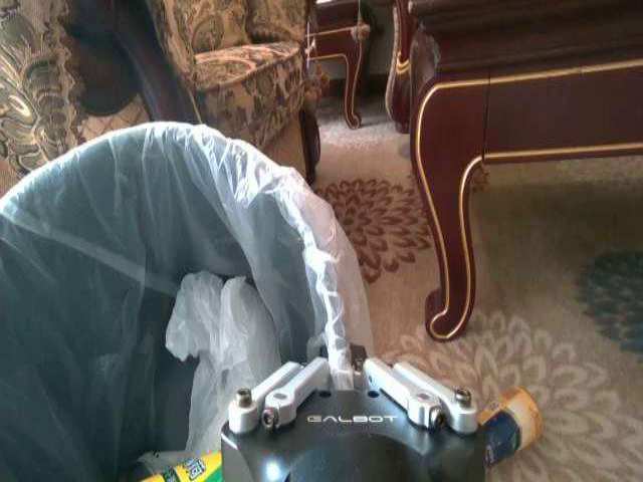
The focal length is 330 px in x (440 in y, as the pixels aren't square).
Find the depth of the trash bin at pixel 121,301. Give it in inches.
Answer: 10.2 inches
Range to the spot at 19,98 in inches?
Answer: 13.0 inches
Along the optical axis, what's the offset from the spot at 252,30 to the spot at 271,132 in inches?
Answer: -8.4 inches
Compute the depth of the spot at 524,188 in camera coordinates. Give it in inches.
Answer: 43.0 inches
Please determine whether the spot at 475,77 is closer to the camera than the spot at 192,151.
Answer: No
